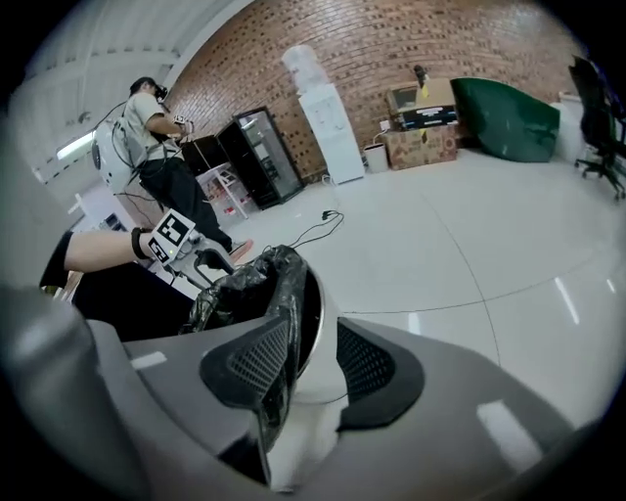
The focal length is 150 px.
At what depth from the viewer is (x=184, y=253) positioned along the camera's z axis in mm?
242

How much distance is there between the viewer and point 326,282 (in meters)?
0.570

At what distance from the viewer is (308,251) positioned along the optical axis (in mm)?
766

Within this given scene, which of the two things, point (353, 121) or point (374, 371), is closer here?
point (374, 371)

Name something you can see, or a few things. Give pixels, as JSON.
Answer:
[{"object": "white trash bin", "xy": [323, 353]}]

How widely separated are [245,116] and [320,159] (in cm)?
94.5

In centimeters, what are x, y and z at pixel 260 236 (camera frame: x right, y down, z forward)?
(-44.3, -7.3, 120.2)

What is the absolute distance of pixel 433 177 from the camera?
32.19 inches

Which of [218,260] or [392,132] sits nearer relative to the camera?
[218,260]

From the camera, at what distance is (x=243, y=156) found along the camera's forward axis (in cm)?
141.4

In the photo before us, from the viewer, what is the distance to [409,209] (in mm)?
686

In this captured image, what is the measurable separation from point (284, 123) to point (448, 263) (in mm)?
1938

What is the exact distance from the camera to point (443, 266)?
398 mm

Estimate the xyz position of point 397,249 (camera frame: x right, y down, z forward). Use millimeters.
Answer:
(336, 16, 542)

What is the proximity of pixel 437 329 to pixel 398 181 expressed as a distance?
101.9 cm

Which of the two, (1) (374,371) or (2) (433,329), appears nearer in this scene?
(1) (374,371)

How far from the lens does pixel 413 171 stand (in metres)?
0.996

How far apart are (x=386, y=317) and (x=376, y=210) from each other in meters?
0.603
